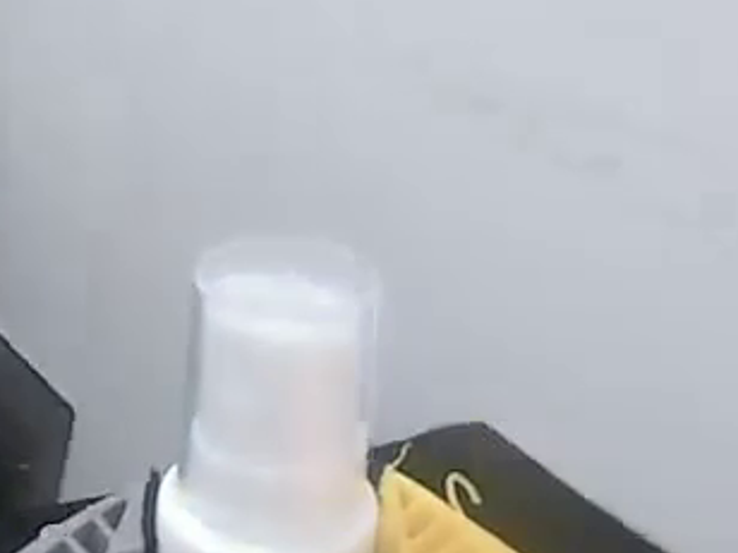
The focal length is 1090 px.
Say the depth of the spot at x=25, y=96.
128.8 centimeters

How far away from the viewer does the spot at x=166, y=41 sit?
107.9 centimeters

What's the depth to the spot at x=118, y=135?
116.0 centimeters

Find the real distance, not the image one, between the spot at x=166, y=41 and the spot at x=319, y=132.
23.7 centimeters

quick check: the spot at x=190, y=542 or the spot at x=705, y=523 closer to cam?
The spot at x=190, y=542

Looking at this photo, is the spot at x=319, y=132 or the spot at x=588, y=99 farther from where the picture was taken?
The spot at x=319, y=132

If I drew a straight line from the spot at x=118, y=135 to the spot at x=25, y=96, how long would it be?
20.1 centimeters

